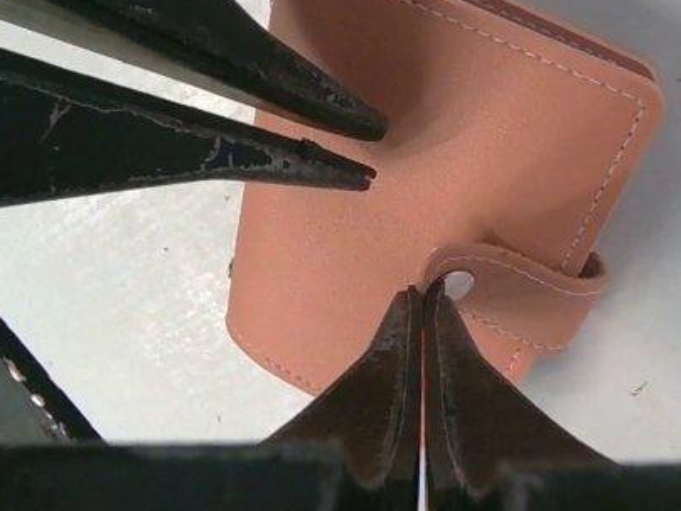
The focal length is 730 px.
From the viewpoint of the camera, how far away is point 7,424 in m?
0.322

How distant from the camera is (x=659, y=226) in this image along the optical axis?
0.475ft

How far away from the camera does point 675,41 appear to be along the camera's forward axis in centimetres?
12.5

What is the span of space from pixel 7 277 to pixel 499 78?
0.206 metres

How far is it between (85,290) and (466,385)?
7.34 inches

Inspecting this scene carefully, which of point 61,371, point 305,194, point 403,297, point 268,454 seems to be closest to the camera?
point 268,454

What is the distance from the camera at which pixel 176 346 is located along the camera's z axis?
24.4 centimetres

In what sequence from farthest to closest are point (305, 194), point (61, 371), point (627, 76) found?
point (61, 371)
point (305, 194)
point (627, 76)

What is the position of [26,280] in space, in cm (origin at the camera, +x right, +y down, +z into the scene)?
(-10.6, 0.8, 26.4)

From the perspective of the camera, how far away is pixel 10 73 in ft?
0.260

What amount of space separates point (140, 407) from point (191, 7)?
0.672 feet

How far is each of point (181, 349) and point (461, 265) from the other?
0.128 m

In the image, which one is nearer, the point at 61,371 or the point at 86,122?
the point at 86,122

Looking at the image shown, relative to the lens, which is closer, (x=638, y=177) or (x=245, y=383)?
(x=638, y=177)

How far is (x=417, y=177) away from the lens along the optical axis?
0.143 metres

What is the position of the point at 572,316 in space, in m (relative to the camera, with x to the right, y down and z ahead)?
(0.047, 0.012, 0.144)

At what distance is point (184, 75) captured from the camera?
0.108 meters

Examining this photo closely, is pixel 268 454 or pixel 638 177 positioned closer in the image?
pixel 268 454

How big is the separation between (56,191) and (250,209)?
8.4cm

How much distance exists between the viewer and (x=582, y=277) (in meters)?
0.144

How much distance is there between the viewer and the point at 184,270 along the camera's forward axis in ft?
0.730

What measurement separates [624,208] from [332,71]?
2.61 inches

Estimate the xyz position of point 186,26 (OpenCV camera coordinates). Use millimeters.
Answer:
(-19, -29, 94)
